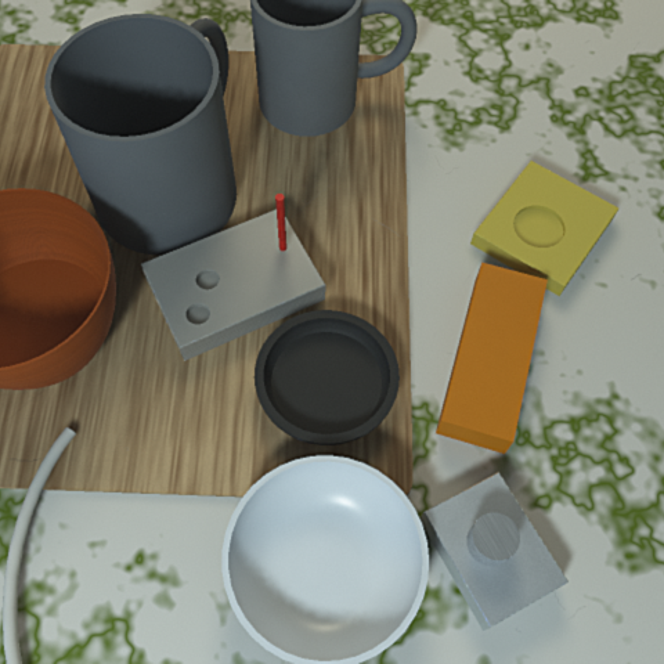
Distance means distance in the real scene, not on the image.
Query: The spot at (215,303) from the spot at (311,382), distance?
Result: ~3 in.
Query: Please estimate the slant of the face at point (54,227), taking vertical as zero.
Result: ~14 degrees.
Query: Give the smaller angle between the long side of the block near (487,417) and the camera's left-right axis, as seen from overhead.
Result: ~73 degrees.
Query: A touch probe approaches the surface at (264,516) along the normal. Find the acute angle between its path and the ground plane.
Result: ~45 degrees.
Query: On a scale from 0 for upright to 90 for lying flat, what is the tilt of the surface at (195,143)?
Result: ~0 degrees.
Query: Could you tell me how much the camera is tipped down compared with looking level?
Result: ~63 degrees.
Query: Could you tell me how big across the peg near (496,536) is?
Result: ~1 in.
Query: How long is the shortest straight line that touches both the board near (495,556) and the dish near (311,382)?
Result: ~2 in.
